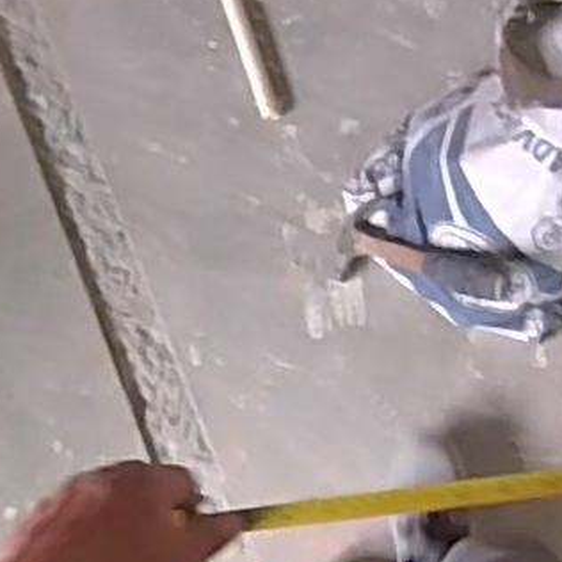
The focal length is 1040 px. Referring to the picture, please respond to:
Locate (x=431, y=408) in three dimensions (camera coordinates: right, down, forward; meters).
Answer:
(0.200, 0.169, 1.374)

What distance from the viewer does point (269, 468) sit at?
1.377m

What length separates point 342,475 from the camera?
136.7 centimetres

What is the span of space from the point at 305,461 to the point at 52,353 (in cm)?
36.8

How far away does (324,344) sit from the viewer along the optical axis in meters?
1.406

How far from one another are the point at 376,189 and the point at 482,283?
0.788 feet

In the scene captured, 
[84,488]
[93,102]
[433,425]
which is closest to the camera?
[84,488]

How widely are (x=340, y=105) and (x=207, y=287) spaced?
0.318 m

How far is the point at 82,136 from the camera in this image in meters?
1.505

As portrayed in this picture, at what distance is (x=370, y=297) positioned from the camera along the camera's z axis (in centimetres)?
141.0

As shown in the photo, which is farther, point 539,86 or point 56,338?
point 56,338

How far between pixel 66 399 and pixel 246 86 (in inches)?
19.43

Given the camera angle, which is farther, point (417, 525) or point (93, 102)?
point (93, 102)

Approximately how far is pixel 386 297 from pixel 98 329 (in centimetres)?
38.9

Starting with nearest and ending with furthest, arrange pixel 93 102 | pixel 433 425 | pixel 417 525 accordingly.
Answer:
1. pixel 417 525
2. pixel 433 425
3. pixel 93 102

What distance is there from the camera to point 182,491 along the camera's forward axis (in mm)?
595

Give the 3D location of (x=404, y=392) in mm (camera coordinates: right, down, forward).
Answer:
(165, 148, 1383)

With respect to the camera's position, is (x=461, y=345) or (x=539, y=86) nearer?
(x=539, y=86)

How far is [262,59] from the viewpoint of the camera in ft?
4.904

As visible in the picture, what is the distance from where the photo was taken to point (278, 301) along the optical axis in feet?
4.660

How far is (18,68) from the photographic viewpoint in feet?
5.022

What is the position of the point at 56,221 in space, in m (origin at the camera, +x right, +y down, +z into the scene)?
(-0.305, -0.082, 1.479)

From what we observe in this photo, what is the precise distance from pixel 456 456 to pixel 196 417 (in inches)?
13.61
